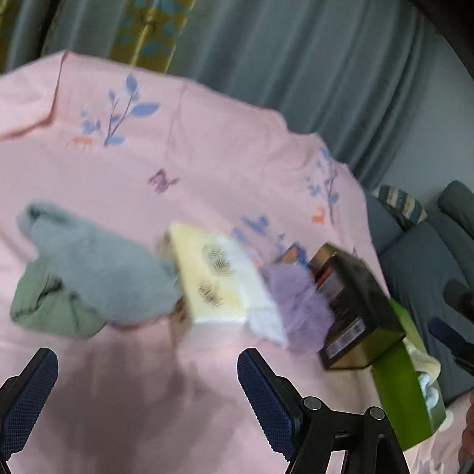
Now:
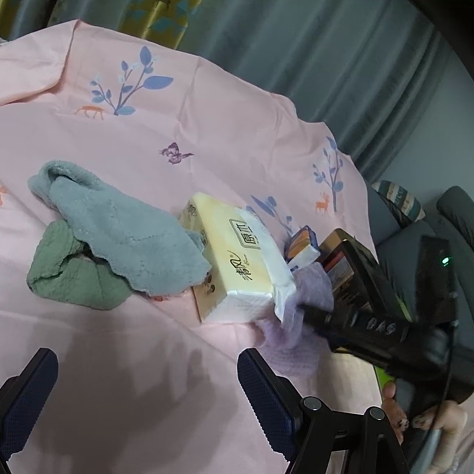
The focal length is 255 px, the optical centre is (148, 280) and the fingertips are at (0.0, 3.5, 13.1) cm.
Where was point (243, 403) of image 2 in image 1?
[231, 415]
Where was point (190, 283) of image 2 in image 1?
[160, 312]
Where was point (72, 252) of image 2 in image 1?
[48, 286]
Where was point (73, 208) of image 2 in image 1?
[49, 246]
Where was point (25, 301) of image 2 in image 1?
[10, 331]
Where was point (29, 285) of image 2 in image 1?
[13, 317]
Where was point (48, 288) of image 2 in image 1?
[28, 320]
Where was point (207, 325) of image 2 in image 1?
[183, 350]
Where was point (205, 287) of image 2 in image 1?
[178, 315]
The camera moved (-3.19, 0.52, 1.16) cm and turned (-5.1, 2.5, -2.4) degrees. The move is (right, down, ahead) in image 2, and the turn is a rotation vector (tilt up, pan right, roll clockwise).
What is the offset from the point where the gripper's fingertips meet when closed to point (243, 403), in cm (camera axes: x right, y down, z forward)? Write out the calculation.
Same point in image 1: (231, 415)
Lens distortion: too large to triangulate
Depth ≈ 17.7 cm
Right of the camera ≈ 7.6 cm
Down from the camera ≈ 9.8 cm
Offset = (right, down, depth) - fingertips = (7.6, 9.8, 17.7) - (0.0, 3.5, 13.1) = (7.6, 6.3, 4.6) cm
Would closing now pinch that exact spot? no
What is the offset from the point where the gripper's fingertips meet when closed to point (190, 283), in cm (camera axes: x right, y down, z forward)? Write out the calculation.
Same point in image 1: (160, 312)
Lens distortion: small
Without the rotation = (160, 312) rotated by (5.1, -2.5, 2.4) degrees = (148, 289)
Parallax in x = 148 - 190 = -42 px
Pixels from centre = 148 - 148 = 0 px
Depth = (focal length · move right - pixels from centre · move ahead) / parallax = (255 · (-3.19) - 0 · 1.16) / (-42) = (-813.45 - 0) / (-42) = -813.45 / (-42) = 19.4 cm
Right of the camera = (x - centre x) · depth / focal length = (190 - 148) · 19.4 / 255 = 3.2 cm
Down from the camera = (y - centre y) · depth / focal length = (283 - 280) · 19.4 / 255 = 0.2 cm
Offset = (right, down, depth) - fingertips = (3.2, 0.2, 19.4) - (0.0, 3.5, 13.1) = (3.2, -3.3, 6.3) cm
Would closing now pinch that exact spot? no
